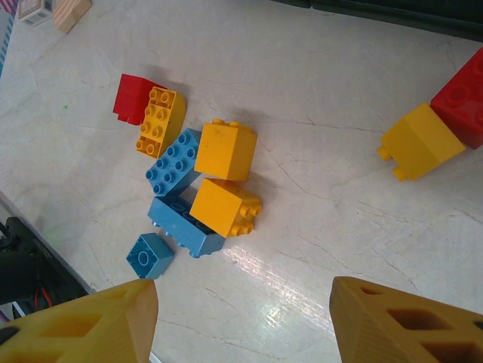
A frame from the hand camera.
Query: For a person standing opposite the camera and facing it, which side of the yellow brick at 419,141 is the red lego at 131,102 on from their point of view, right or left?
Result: Right
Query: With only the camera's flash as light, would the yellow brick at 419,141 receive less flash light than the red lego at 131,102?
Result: No
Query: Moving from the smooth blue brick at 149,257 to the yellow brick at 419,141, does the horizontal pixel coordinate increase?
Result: Yes
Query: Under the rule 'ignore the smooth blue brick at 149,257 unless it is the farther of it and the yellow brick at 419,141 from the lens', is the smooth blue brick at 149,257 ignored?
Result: No
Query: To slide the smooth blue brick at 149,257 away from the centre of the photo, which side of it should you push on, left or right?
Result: Right
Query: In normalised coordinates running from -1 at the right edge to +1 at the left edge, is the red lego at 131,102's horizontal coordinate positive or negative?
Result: Positive
